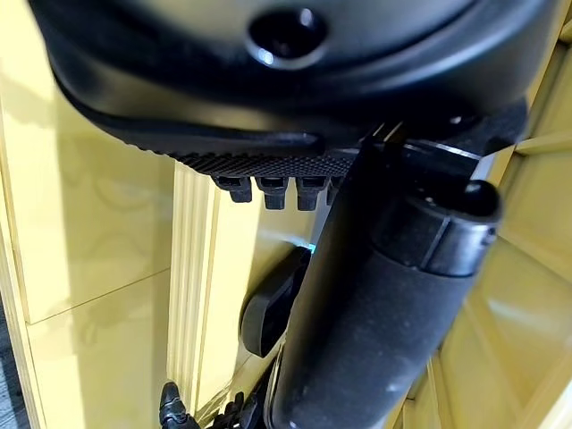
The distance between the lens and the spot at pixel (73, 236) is 540 mm.
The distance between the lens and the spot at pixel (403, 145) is 64 mm.
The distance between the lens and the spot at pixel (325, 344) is 86 mm.
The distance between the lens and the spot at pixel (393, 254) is 69 mm.
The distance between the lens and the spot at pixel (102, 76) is 55 mm.
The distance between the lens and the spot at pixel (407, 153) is 63 mm.
